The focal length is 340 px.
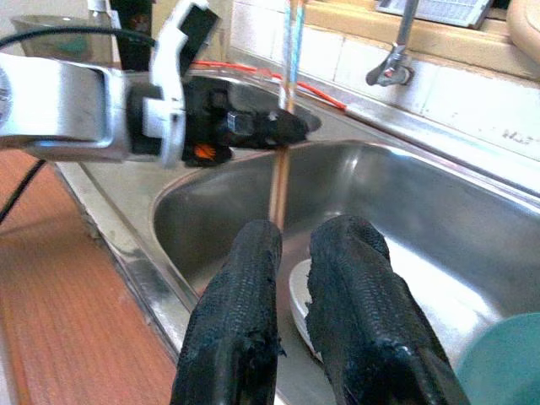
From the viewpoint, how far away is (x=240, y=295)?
0.210 ft

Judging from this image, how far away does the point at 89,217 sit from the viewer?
0.892ft

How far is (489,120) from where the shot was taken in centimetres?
47.4

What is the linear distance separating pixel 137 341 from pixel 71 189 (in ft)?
0.58

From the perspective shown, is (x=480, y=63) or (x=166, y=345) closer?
(x=166, y=345)

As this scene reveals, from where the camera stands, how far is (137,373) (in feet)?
0.57

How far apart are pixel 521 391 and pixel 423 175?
1.122 ft

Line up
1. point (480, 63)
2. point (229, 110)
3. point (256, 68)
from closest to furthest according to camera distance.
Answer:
point (229, 110) < point (480, 63) < point (256, 68)

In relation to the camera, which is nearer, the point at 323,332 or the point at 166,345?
the point at 323,332

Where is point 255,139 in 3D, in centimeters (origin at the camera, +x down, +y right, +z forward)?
(-4.3, -1.0, 24.7)

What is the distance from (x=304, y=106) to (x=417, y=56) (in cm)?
19.8

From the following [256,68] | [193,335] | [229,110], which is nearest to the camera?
[193,335]

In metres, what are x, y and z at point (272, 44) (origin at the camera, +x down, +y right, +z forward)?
(-0.357, 0.007, 0.778)

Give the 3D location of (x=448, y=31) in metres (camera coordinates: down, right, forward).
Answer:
(-0.251, 0.269, 0.503)

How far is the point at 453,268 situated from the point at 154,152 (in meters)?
0.41

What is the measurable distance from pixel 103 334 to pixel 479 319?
426mm

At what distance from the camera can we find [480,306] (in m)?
0.42

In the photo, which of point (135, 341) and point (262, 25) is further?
point (262, 25)

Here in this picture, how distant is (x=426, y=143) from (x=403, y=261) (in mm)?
179

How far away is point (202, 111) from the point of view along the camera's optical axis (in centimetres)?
23.2

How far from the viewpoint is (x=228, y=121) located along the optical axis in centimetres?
22.9

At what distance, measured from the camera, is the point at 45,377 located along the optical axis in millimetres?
170

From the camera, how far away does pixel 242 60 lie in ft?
2.75
